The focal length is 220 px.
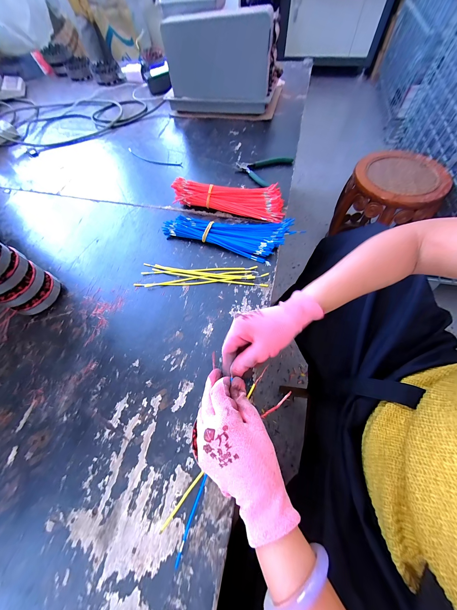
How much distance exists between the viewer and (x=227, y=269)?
16.62 inches

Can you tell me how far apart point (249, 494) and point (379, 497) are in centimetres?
21.0

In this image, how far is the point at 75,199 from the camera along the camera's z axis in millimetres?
539

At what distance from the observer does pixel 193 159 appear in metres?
0.605

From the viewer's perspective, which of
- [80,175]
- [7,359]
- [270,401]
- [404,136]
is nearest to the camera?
[7,359]

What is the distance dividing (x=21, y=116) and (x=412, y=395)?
1387 mm

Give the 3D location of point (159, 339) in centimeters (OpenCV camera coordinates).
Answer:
(-11.8, 6.0, 37.1)

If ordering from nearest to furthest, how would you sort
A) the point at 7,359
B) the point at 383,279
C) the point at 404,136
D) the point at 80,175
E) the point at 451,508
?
the point at 451,508 → the point at 383,279 → the point at 7,359 → the point at 80,175 → the point at 404,136

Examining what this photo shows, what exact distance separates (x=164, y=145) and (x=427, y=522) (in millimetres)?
910

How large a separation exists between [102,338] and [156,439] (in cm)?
19.2

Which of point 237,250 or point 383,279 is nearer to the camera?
point 383,279

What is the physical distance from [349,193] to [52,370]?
40.98 inches

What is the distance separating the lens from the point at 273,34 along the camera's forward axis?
1.929ft

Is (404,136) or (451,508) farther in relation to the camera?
(404,136)

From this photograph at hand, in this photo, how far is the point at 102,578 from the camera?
240 mm

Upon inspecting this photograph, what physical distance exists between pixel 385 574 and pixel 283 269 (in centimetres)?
94.7

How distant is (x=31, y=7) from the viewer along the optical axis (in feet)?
3.131

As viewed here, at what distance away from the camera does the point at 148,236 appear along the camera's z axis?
1.580 feet

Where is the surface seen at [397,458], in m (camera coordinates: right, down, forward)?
(0.220, 0.201, 0.282)

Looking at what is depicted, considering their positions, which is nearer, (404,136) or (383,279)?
(383,279)

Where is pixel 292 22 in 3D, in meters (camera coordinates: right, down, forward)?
(0.528, -2.330, 1.782)

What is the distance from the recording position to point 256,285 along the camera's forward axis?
15.79 inches

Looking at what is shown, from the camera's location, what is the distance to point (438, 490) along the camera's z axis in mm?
225
